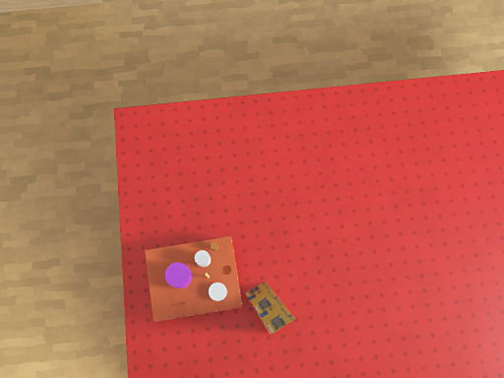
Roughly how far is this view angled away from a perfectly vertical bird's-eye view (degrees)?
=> approx. 14 deg
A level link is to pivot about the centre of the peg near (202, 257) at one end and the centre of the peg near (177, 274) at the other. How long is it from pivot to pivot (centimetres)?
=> approx. 5.8 cm
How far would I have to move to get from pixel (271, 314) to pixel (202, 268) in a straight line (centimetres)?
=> approx. 17.7 cm
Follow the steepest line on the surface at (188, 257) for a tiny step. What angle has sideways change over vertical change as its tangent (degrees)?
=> approx. 90 deg
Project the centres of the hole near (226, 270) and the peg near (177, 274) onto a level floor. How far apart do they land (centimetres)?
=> approx. 9.5 cm
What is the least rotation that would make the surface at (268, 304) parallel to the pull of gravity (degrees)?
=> approx. 28 deg
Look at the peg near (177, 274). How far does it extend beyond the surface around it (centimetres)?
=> approx. 3.8 cm
